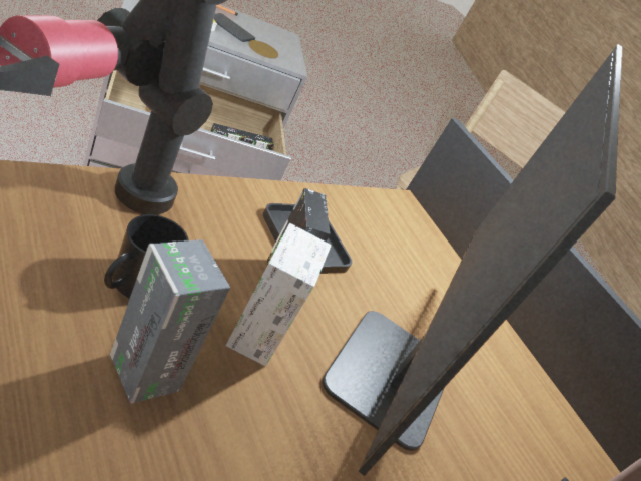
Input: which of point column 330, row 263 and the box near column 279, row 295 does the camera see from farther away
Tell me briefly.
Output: point column 330, row 263
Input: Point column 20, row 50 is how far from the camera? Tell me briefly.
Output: The depth is 0.704 metres.
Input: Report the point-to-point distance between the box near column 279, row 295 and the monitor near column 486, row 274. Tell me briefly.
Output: Somewhere around 0.267 metres.
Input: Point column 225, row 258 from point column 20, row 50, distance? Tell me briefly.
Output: roughly 0.434 metres
